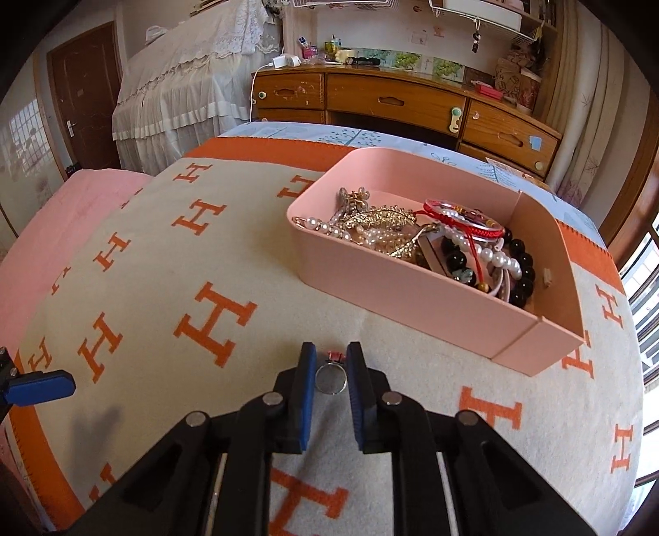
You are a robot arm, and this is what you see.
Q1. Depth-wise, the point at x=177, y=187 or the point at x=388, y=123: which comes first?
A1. The point at x=177, y=187

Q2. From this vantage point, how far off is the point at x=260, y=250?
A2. 7.0 inches

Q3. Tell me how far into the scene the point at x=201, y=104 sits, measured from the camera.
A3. 32.6 inches

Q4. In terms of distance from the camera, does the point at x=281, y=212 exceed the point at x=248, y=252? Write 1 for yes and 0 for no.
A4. 1

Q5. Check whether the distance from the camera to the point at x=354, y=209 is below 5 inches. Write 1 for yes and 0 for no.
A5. 0

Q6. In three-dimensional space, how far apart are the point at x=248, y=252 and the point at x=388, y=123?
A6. 33.3 inches

